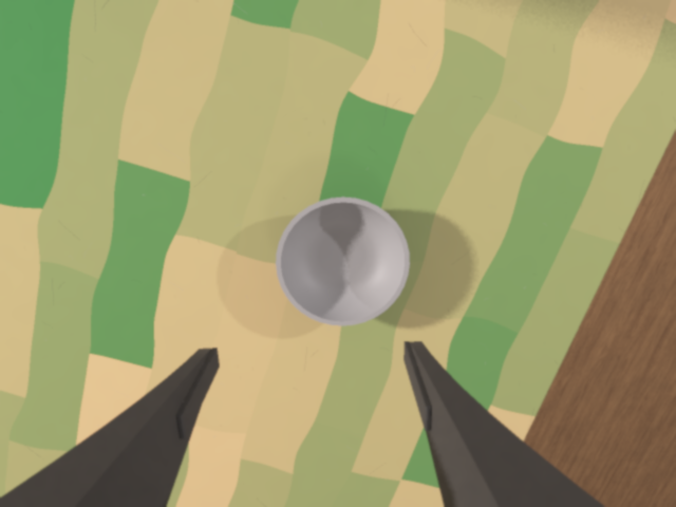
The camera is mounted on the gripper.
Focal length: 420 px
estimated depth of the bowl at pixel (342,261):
11.0in
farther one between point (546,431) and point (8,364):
point (546,431)
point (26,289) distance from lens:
11.2in
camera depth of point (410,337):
11.8in
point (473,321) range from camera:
11.7in
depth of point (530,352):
12.0in
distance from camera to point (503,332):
11.8in
